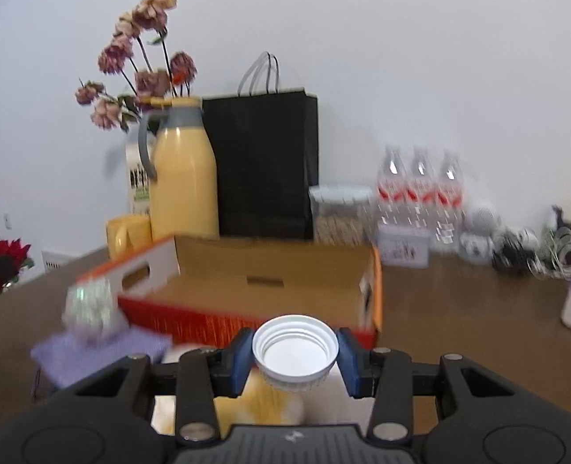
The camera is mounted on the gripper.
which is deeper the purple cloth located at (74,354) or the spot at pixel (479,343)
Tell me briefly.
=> That's the spot at pixel (479,343).
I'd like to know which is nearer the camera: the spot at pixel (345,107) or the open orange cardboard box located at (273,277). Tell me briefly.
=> Looks like the open orange cardboard box located at (273,277).
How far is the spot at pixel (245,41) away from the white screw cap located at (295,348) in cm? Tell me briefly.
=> Around 79.8cm.
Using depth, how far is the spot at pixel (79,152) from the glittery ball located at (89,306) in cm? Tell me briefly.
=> Best guess: 99.9cm.
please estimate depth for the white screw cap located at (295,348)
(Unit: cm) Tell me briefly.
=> 13.4cm, roughly.
